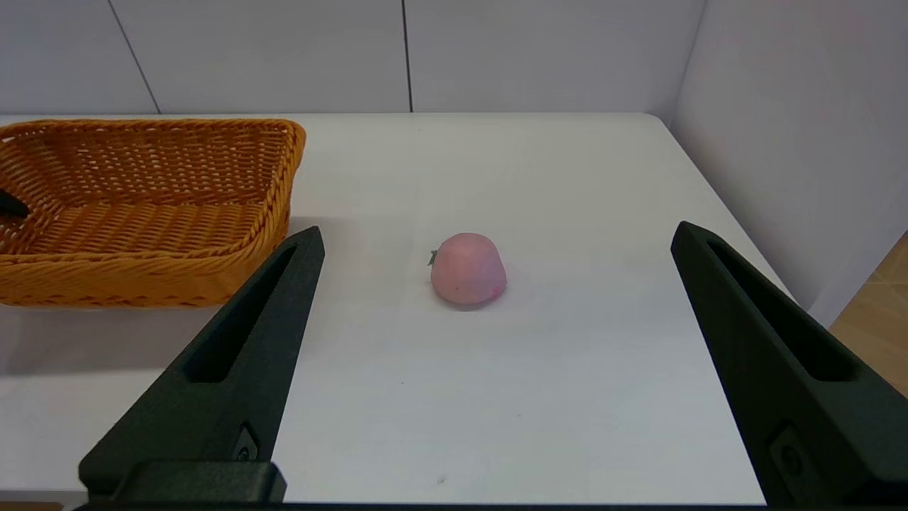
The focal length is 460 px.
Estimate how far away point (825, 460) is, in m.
0.07
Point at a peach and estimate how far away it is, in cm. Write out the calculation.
Pixel: (468, 270)
Edge pixels: (432, 286), (500, 257)
Apparent size = √((500 - 432)² + (286 - 257)²) = 74 px
Actual size ≈ 5.9 cm
Depth = focal length × actual size / apparent size = 460 × 5.9 / 74 = 36.7 cm
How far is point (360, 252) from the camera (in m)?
0.44
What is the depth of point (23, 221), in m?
0.42
